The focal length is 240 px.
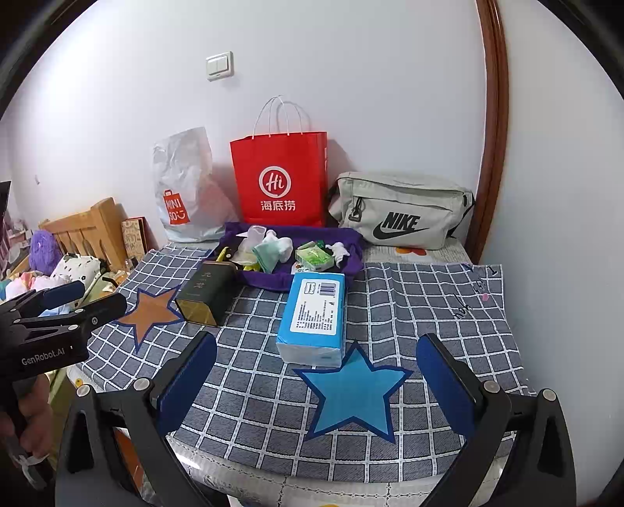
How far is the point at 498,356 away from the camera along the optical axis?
0.989ft

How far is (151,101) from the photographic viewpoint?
545 millimetres

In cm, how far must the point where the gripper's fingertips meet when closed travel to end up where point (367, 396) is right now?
22.0

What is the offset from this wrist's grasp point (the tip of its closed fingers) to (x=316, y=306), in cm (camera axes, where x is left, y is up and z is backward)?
(0.3, -2.5, -23.0)

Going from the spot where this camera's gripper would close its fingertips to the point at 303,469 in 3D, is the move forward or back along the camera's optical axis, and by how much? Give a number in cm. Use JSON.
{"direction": "forward", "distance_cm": 7.5}

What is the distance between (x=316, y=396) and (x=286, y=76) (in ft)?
2.411

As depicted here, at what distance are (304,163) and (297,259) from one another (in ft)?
0.760

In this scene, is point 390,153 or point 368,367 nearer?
point 368,367

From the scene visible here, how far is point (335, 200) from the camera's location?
623 millimetres

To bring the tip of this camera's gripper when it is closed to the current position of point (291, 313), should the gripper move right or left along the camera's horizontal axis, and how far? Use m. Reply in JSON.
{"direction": "left", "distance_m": 0.039}

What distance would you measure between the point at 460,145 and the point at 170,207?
2.772 feet

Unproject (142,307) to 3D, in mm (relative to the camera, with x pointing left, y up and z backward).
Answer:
(390, -93, -426)

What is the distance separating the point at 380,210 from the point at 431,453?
0.509 m

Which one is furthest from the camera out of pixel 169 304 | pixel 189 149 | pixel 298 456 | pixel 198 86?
pixel 198 86

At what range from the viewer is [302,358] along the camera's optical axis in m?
0.324

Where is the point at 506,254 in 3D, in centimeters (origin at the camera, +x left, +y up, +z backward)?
(-52.6, 3.0, -51.7)

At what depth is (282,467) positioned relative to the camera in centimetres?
20.7

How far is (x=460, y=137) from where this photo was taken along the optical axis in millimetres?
533

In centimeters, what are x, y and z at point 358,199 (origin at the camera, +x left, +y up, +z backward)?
(-10.1, 16.4, -57.1)

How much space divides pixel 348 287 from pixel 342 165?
36.9 cm

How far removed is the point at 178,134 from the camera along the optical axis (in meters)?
0.443

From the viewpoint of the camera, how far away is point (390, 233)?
572 mm

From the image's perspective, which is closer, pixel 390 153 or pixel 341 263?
pixel 341 263

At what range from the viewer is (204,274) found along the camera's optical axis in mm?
424

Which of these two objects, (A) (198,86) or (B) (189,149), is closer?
(B) (189,149)

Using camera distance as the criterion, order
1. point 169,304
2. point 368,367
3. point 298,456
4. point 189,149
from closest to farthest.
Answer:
point 298,456 → point 368,367 → point 169,304 → point 189,149
